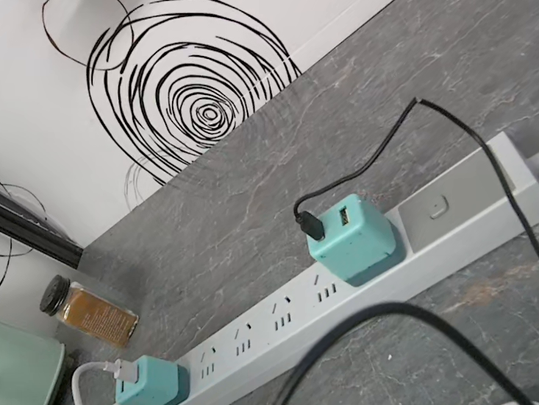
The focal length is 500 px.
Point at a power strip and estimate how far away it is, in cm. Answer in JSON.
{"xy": [453, 222], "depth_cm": 30.0}
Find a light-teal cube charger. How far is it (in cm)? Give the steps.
Position in the image: (359, 247)
Edges: (325, 212), (383, 271)
Apparent span = √((383 - 325)² + (271 - 212)²) = 83 px
Physical span ≈ 5.2 cm
Distance from the camera = focal length · physical span / apparent span = 500 · 5.2 / 83 = 31.3 cm
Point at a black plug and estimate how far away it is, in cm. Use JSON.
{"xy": [311, 222], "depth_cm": 30.6}
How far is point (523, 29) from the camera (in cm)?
36.9
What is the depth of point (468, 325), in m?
0.287
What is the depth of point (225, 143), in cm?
64.5
